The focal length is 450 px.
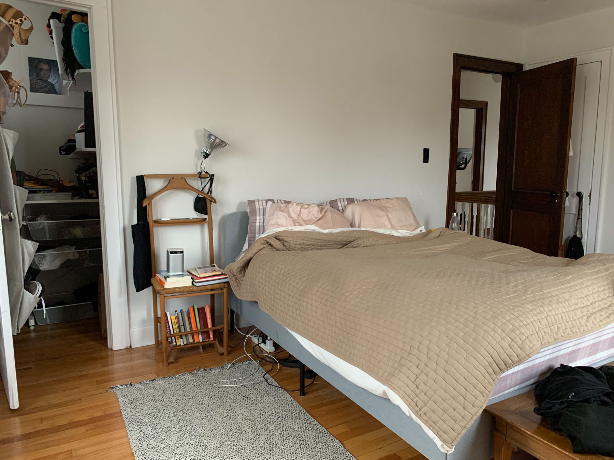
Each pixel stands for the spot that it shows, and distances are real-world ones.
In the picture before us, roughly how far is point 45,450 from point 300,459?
106cm

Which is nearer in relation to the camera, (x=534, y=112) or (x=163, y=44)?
(x=163, y=44)

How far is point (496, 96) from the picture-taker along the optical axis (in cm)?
652

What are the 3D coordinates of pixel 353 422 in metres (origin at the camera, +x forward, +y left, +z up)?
(2.11, -0.22, -0.90)

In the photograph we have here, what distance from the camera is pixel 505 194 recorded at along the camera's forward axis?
14.6ft

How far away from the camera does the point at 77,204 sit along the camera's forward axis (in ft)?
12.5

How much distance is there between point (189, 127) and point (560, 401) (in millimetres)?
2569

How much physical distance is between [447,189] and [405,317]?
2889 mm

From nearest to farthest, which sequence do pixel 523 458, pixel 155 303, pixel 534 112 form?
pixel 523 458
pixel 155 303
pixel 534 112

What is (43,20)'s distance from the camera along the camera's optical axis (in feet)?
12.6

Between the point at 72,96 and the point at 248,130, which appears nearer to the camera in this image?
the point at 248,130

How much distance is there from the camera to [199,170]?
3.08 metres

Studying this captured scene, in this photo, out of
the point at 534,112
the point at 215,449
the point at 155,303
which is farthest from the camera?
the point at 534,112

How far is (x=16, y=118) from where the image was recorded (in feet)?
12.5

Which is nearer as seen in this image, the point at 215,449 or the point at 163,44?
the point at 215,449

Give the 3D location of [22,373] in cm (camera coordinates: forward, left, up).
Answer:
(259, 163, -83)

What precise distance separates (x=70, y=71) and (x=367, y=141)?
2.26 meters

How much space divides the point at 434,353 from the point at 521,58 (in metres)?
4.03

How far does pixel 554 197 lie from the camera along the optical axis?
154 inches

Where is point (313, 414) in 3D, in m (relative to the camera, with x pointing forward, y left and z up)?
(2.16, -0.03, -0.89)

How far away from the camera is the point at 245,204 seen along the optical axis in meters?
3.25

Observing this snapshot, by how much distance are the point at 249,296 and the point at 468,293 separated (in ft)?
4.26

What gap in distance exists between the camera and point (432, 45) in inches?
153
